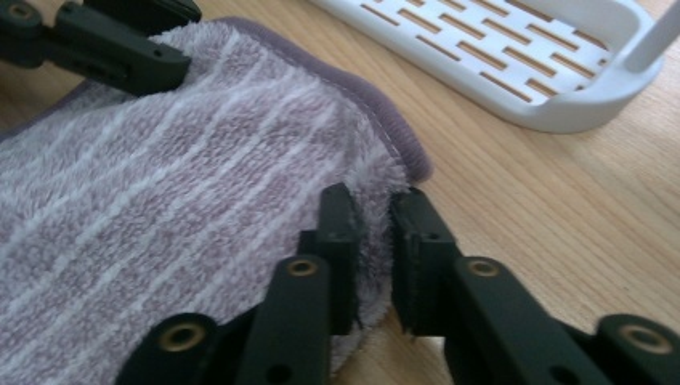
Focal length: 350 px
please estimate depth for pixel (611, 178)
11.7 cm.
please estimate depth for pixel (153, 204)
9.1 cm.
Assess if pixel (230, 238) is at a larger distance from the camera than pixel (477, 100). Reply YES or NO.
NO.
Quick check: how far is pixel (611, 178) from pixel (477, 100)?
5.2 cm.
How far off is pixel (64, 356) from whoever took this picture?
7.8 cm.
